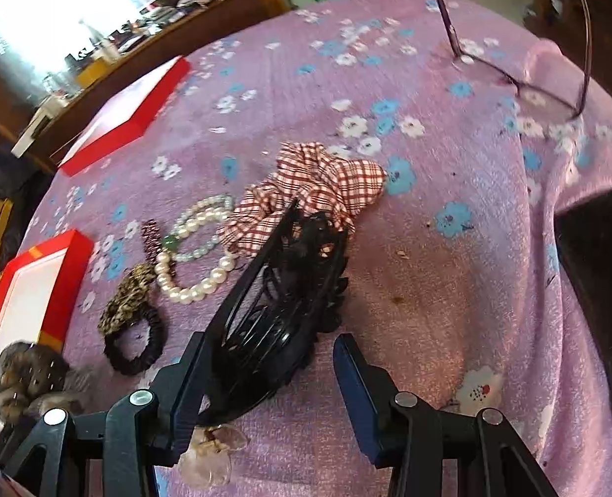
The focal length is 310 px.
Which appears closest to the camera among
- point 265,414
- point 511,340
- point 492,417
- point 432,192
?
point 492,417

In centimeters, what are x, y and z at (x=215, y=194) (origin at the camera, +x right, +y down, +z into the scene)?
(-7.3, -4.4, 23.6)

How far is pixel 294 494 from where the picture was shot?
0.105 meters

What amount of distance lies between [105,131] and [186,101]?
0.147 meters

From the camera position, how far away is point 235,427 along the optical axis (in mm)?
131

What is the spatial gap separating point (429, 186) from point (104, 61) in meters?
0.987

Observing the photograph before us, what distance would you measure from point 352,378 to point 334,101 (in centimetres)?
23.6

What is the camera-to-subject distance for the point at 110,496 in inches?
1.37

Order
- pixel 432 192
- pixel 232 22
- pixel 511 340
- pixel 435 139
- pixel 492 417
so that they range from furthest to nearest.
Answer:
pixel 232 22, pixel 435 139, pixel 432 192, pixel 511 340, pixel 492 417

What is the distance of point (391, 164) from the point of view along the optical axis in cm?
18.9

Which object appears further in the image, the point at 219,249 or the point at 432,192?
the point at 219,249

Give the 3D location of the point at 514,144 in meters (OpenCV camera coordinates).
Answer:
(0.129, -0.063, 0.146)

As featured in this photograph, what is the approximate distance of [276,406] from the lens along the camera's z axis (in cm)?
13.2

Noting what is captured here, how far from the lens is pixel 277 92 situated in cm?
29.8

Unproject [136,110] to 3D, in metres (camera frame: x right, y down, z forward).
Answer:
(-0.253, -0.217, 0.379)

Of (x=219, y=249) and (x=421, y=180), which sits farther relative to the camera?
(x=219, y=249)

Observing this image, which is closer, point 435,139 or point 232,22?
point 435,139

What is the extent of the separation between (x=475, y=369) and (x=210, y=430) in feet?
0.427

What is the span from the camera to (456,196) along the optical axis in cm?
16.0

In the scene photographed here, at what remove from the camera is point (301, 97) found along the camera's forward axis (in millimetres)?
275

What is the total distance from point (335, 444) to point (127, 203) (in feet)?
0.999

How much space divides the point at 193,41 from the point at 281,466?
871 millimetres

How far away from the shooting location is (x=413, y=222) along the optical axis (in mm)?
162
